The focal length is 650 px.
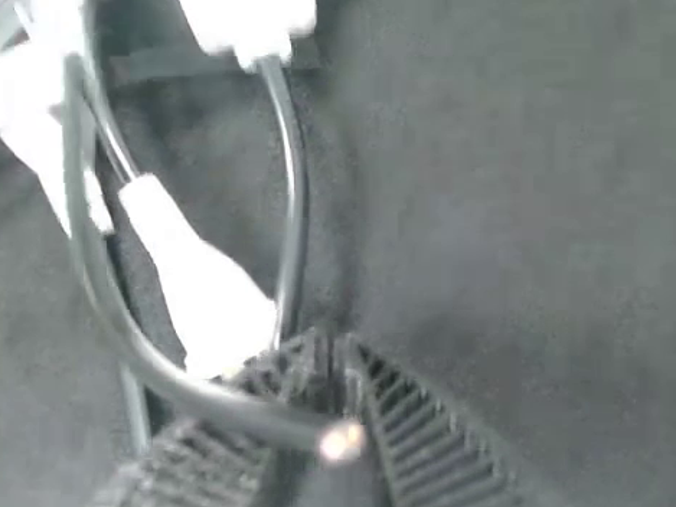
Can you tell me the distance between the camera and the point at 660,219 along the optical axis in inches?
5.43

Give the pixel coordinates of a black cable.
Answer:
(198, 395)

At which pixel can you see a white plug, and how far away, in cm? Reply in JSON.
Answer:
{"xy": [203, 295], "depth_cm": 12.3}

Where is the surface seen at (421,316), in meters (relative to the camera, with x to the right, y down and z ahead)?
(0.018, 0.014, 0.141)

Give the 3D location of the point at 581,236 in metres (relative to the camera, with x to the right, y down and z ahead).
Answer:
(0.053, -0.004, 0.139)

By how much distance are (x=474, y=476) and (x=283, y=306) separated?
52 mm

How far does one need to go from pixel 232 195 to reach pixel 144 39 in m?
0.041

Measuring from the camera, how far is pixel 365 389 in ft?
0.359

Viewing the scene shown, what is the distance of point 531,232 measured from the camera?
0.140 meters

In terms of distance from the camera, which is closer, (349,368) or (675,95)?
(349,368)

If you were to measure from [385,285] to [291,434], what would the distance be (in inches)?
2.15

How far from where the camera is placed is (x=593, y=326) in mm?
137

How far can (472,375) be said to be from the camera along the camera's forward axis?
13.9cm

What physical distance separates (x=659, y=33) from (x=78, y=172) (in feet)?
0.408

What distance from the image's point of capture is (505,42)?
0.474 ft

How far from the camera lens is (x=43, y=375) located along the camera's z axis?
14.9cm

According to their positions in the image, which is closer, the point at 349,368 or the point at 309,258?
the point at 349,368

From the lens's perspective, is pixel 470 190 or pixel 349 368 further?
pixel 470 190

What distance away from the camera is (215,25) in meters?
0.136
